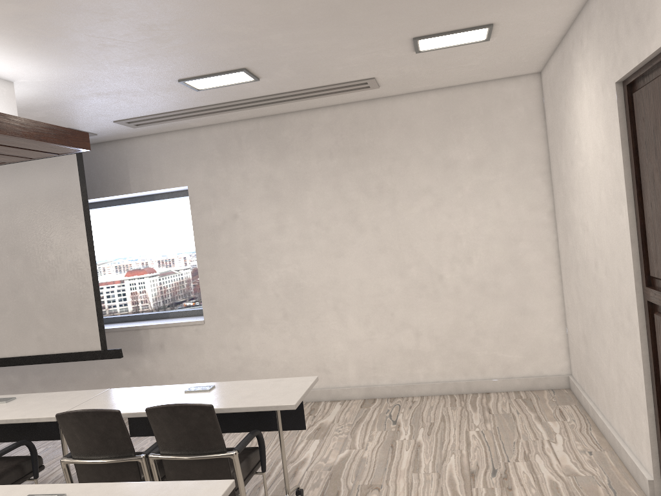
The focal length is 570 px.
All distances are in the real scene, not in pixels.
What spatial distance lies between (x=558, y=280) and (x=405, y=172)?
174 cm

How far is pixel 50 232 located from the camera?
18.5 ft

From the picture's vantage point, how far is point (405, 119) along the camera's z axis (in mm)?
5511

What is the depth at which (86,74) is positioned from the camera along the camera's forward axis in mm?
3812

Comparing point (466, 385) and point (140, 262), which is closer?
point (466, 385)

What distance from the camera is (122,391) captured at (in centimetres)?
392

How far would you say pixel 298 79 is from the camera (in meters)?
4.54

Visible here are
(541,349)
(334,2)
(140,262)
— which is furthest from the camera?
(140,262)

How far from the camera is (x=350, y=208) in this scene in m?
5.66

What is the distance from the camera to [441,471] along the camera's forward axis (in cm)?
390

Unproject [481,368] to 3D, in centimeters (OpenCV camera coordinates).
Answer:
(145, 115, 550)

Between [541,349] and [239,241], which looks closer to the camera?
[541,349]

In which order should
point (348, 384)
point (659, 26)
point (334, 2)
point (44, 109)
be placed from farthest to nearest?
point (348, 384) > point (44, 109) > point (334, 2) > point (659, 26)

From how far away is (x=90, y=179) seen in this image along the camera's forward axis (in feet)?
20.4

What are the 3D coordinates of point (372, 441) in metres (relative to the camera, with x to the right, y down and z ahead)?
(0.33, 1.54, 4.58)

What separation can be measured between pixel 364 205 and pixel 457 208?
2.96ft

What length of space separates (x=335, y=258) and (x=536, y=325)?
2011 millimetres

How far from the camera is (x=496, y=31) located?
3.90m

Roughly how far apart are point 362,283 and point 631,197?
2928mm

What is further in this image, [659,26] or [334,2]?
[334,2]

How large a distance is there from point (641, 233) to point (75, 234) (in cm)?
485

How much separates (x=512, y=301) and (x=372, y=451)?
6.65ft

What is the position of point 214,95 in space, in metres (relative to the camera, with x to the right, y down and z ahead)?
(-0.96, -1.26, 4.73)
